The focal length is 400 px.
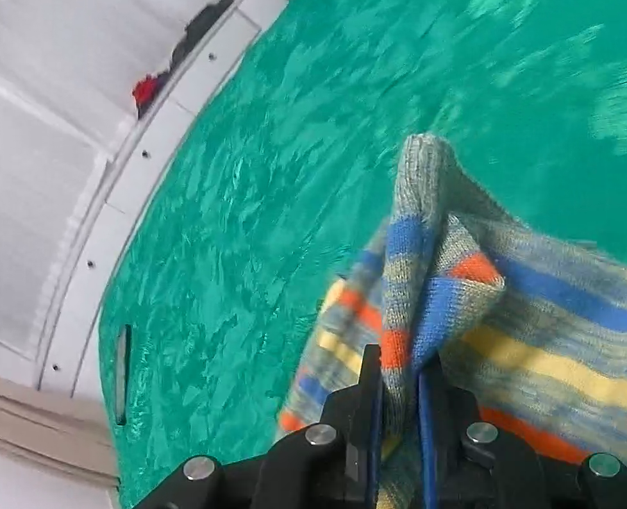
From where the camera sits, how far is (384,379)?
9.8cm

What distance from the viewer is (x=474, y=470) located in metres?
0.063

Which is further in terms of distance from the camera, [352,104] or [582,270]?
[352,104]

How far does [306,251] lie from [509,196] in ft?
0.558

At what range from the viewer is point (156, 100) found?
1.888 meters

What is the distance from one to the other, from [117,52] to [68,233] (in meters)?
1.164

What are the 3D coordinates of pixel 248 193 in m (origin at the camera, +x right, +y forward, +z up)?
(-0.079, 0.463, 0.071)

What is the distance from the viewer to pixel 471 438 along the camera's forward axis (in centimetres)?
6.7

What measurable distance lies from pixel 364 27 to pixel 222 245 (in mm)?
339

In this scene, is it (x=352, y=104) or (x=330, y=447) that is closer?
(x=330, y=447)

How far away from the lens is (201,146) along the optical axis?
752 millimetres

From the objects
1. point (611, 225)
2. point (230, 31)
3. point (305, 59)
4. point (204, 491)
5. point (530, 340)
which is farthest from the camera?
point (230, 31)

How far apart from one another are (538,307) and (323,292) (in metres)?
0.188

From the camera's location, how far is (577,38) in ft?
0.679

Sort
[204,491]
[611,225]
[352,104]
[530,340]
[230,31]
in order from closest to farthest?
[204,491], [530,340], [611,225], [352,104], [230,31]

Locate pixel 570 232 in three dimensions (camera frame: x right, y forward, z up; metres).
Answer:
(0.127, 0.167, 0.011)

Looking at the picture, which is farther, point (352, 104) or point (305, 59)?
point (305, 59)

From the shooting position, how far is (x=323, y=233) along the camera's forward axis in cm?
31.9

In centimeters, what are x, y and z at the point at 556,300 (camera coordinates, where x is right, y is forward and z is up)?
(7.6, 10.8, -1.5)

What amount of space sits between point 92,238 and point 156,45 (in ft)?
4.071

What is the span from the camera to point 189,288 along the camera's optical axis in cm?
48.1

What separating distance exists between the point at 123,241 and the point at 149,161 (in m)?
0.425

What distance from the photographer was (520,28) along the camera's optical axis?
0.255 m
